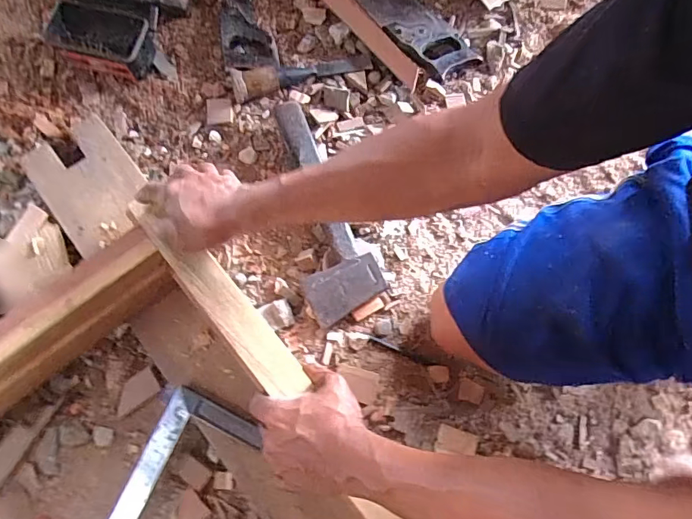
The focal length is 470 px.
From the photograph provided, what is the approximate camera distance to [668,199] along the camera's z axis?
46.8cm

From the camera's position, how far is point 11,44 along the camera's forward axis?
0.74 m

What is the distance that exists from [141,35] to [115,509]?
659 millimetres

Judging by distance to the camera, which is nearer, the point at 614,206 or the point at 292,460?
the point at 292,460

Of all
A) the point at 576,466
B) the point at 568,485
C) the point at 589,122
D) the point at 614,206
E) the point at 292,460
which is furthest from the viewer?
the point at 576,466

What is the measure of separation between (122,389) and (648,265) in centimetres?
64.3

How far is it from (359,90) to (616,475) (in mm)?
680

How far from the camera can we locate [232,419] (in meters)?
0.57

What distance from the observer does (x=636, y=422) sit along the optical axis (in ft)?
2.12

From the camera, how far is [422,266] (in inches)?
27.70

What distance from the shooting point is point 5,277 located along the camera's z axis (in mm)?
624

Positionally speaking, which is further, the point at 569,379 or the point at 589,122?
the point at 569,379

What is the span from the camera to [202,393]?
580mm

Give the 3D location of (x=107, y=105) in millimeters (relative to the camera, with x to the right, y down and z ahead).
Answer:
(-377, -244, 738)

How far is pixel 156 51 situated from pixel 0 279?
41.9cm

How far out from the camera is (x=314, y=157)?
2.303ft

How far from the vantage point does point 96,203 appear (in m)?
0.65

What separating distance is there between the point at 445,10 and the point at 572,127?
655mm

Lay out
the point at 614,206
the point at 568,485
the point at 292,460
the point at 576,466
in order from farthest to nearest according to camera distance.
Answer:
the point at 576,466
the point at 614,206
the point at 292,460
the point at 568,485

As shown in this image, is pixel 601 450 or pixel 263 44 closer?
pixel 601 450

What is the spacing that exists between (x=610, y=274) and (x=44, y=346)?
1.997 feet

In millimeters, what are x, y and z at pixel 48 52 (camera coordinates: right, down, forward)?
(-471, -327, 740)

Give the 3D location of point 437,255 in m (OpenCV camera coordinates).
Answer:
(0.138, -0.006, 0.710)
